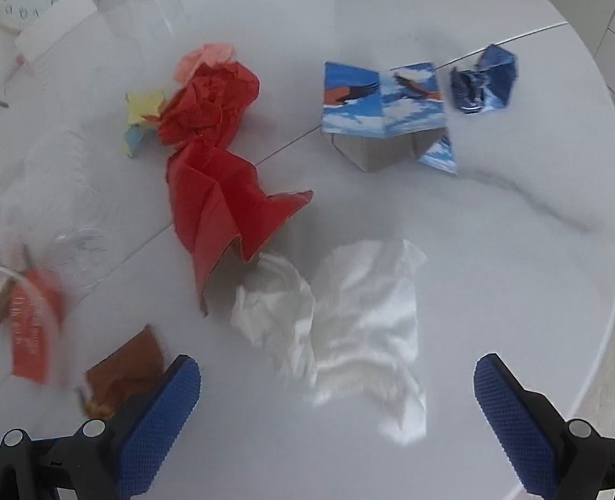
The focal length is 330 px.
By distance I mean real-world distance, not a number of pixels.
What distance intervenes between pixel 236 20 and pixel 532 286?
0.346 meters

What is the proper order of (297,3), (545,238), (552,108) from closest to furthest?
(545,238) < (552,108) < (297,3)

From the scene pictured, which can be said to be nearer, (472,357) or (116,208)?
(472,357)

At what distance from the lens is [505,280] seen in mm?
146

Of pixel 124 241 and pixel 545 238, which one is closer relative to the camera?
pixel 545 238

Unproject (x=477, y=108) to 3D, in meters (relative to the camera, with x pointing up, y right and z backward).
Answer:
(0.091, 0.105, -0.178)

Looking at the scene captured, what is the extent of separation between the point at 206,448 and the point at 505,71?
0.912 feet

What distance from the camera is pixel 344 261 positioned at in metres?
0.140

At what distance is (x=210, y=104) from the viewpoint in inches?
7.16

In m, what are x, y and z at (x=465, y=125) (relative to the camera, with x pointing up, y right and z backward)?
(0.080, 0.098, -0.184)

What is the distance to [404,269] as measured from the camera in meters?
0.138

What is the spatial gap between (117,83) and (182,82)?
4.60 inches

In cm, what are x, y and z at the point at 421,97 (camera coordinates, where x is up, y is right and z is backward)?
(7.6, 5.4, -14.5)

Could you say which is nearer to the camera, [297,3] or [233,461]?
[233,461]

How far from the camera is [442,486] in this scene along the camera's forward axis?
0.380 ft

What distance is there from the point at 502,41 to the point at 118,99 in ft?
1.176

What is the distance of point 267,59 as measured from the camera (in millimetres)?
239

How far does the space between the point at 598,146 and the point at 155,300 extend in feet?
1.026

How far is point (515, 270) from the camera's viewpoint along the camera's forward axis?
14.7 cm

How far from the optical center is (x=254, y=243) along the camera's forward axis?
144 mm

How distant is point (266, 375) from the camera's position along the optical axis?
0.494 ft

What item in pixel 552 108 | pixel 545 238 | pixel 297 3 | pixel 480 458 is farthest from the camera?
pixel 297 3

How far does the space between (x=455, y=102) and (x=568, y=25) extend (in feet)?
0.820
